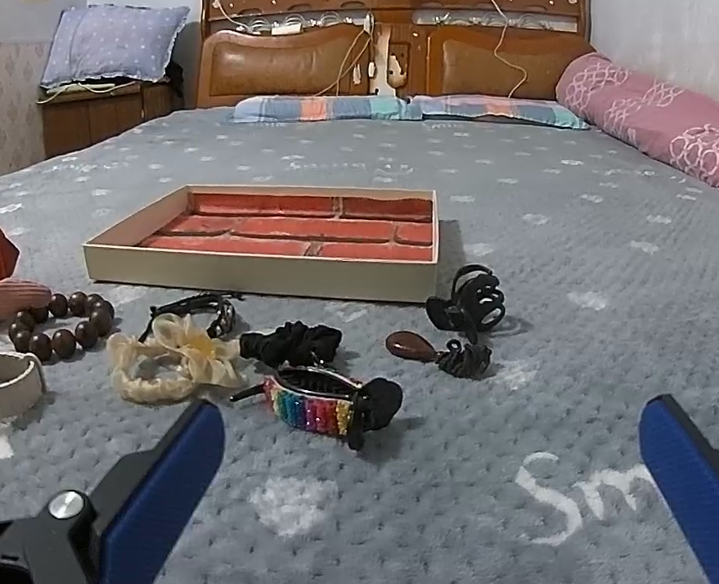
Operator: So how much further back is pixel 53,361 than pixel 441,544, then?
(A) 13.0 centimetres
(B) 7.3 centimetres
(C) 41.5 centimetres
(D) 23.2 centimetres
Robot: (A)
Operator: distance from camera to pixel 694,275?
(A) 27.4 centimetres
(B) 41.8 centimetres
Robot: (B)
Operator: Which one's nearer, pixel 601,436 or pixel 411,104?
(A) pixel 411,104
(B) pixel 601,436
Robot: (B)
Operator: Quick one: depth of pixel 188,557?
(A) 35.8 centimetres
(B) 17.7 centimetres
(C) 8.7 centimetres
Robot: (B)
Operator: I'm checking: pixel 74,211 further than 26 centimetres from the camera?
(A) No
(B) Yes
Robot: (B)
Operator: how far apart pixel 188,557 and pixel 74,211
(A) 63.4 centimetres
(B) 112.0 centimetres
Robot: (A)
